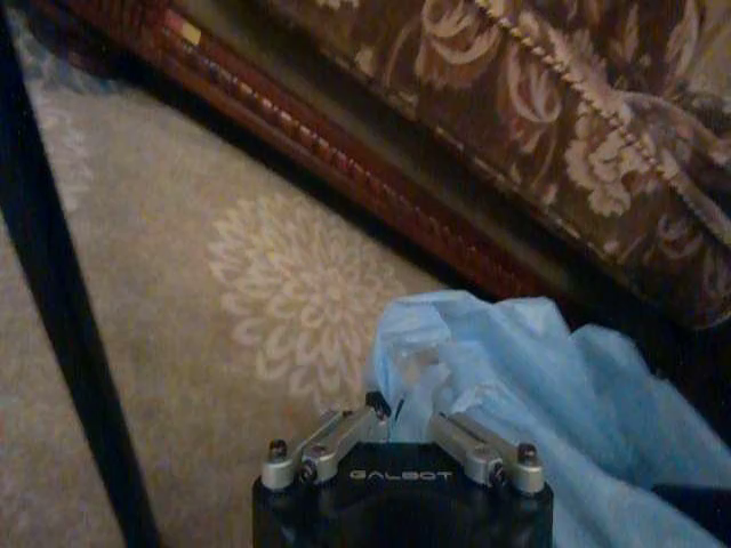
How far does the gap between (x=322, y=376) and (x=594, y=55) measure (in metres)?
1.253

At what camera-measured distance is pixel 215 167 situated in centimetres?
72.4

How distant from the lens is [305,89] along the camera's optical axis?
696mm

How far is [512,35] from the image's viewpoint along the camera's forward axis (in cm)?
61.2

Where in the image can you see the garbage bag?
(536, 401)

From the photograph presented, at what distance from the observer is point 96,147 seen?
0.579 m

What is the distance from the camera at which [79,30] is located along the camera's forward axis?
0.641m

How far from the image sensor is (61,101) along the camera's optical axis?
0.594 m

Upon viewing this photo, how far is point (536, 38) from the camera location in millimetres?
630

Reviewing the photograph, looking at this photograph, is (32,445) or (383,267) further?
(383,267)

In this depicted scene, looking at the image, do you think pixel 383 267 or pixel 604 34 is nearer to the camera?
pixel 383 267

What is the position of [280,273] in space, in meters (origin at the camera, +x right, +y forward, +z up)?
(-0.159, 0.652, 0.004)

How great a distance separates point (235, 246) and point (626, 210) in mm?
761

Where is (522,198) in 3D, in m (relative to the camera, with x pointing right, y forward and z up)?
(0.291, 0.712, 0.113)

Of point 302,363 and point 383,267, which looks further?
point 383,267

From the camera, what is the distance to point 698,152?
3.093ft

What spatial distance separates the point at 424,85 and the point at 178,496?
0.553 m

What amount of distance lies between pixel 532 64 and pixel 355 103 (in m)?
0.315
